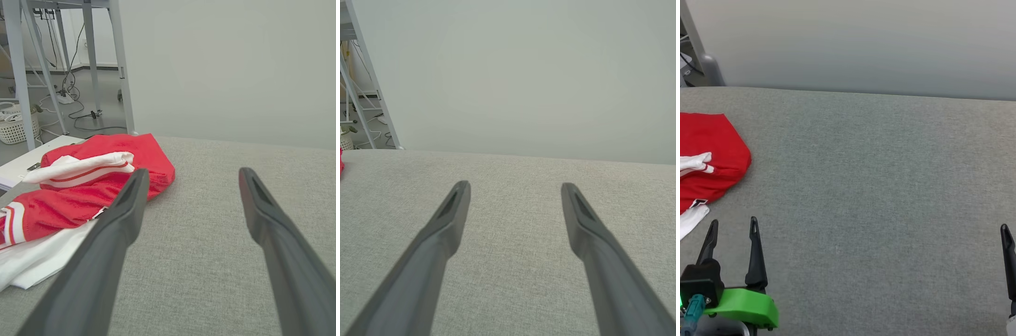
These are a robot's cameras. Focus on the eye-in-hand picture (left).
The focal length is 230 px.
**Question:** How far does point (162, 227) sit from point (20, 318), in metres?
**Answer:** approximately 0.153 metres

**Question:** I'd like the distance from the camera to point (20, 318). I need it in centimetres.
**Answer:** approximately 20.5 centimetres

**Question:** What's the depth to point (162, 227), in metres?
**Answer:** approximately 0.270 metres

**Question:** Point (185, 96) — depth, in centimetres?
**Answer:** approximately 66.7 centimetres

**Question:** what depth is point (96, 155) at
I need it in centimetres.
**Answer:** approximately 33.9 centimetres

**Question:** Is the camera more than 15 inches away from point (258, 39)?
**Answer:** yes

